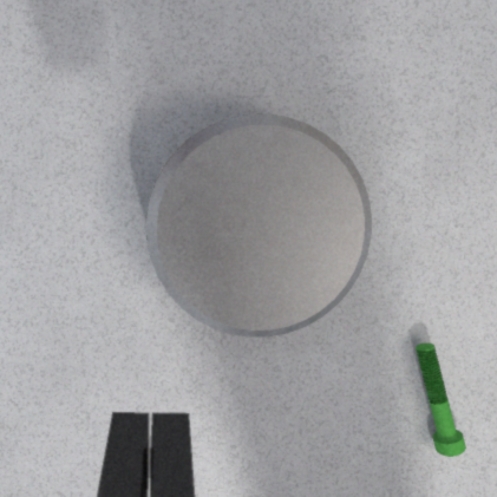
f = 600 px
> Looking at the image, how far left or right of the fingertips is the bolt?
Around 120 mm to the right.
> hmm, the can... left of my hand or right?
Right, that's it.
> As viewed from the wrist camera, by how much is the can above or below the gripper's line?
Roughly 40 mm up.
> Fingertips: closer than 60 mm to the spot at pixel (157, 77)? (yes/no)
no
